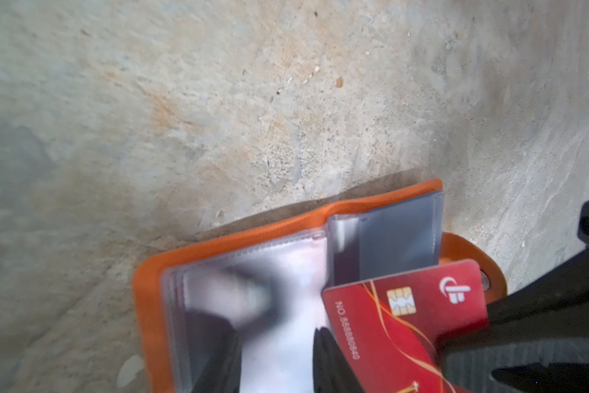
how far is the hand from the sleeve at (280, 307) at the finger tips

16 mm

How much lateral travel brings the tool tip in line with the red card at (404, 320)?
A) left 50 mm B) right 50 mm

B)

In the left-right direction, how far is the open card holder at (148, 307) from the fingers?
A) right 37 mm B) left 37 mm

B)

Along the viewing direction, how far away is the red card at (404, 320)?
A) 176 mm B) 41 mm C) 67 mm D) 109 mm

D)

